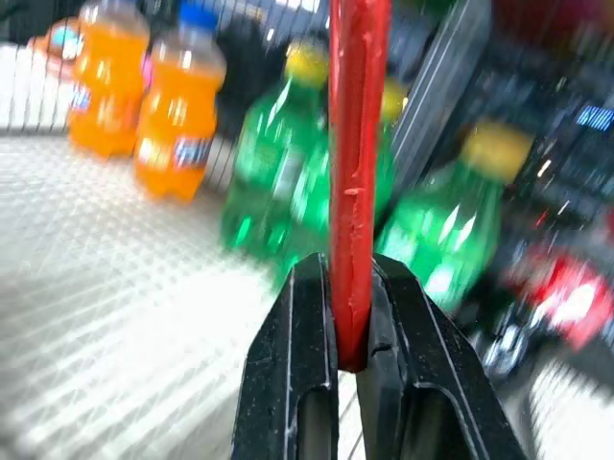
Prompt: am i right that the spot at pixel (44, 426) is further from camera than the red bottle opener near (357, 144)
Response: yes

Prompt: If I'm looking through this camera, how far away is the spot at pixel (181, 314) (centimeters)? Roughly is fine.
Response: About 23 centimeters.

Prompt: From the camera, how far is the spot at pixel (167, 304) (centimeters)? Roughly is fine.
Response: About 23 centimeters.

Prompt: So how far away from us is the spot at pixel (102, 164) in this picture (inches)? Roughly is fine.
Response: Approximately 14 inches.

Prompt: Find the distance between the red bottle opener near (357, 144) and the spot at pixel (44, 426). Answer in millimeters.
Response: Close to 168 millimeters.

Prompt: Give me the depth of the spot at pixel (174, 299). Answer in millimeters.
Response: Somewhere near 236 millimeters.

